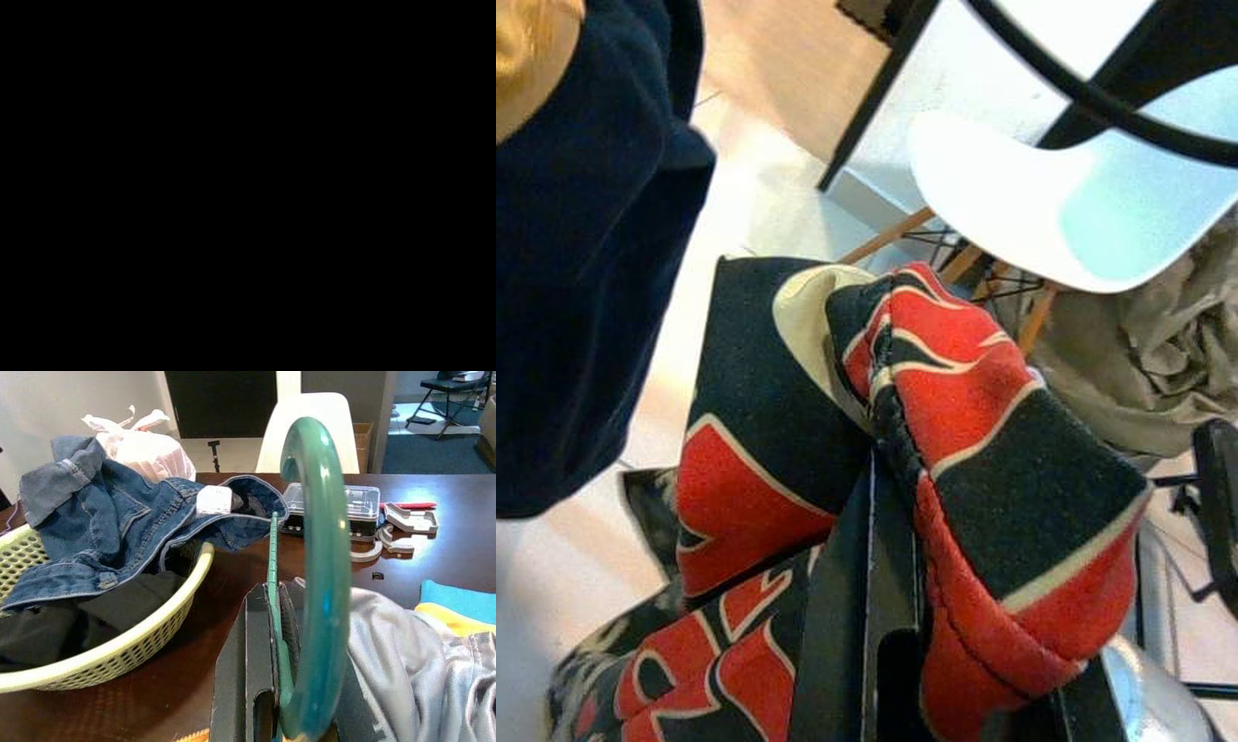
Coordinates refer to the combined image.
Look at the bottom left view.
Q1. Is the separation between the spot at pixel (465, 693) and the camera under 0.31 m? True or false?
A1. true

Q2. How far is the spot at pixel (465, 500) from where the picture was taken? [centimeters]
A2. The camera is 53.1 cm from the spot at pixel (465, 500).

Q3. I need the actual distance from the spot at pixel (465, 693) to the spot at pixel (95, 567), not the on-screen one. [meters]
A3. Around 0.324 m.

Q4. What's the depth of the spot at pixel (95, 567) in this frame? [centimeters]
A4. It's roughly 33.0 cm from the lens.

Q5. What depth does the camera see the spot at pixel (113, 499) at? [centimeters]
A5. It's 40.6 cm away.

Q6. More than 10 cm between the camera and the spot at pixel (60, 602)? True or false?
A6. true

